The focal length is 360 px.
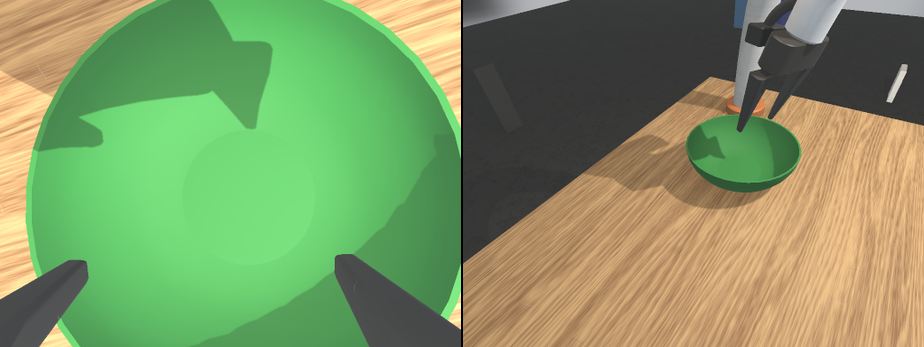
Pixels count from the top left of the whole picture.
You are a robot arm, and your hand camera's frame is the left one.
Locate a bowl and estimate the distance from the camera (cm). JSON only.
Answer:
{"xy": [245, 185], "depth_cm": 20.8}

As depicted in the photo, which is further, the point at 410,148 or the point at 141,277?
the point at 141,277

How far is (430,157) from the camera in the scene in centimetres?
15.5

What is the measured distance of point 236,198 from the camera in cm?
20.8

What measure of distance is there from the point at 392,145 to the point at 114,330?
16.1cm

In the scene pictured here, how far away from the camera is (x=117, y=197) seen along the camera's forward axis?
205 mm

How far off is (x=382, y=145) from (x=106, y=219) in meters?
0.15

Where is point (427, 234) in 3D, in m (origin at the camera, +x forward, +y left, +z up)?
(0.158, -0.086, -0.027)

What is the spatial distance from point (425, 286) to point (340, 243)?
4.8cm

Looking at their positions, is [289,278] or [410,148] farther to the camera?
[289,278]

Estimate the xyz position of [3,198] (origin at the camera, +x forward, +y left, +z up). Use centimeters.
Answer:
(24.0, 14.7, -1.6)

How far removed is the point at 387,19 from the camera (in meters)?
0.20

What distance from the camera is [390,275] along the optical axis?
0.556 feet

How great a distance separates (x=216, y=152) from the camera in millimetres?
212

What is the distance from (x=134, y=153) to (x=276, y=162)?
8.1 cm

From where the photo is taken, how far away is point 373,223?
0.18m

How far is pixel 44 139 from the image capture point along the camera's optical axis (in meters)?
0.17

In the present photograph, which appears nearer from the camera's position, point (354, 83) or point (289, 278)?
point (354, 83)
